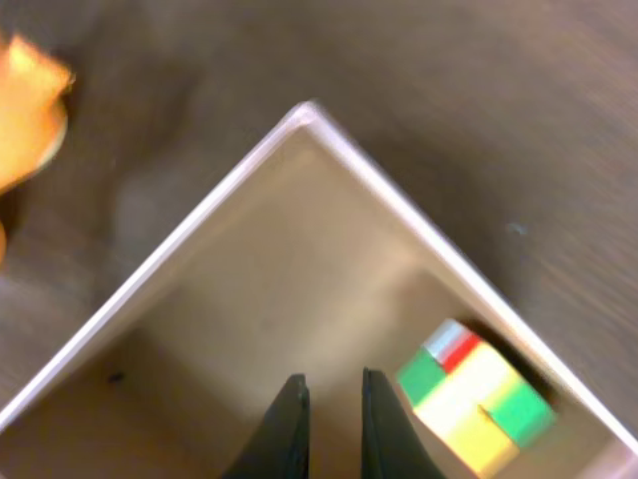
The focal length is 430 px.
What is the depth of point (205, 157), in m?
0.25
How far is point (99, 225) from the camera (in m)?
0.25
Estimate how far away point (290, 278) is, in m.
0.25
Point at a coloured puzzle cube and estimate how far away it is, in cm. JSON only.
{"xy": [475, 399], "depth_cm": 21.0}
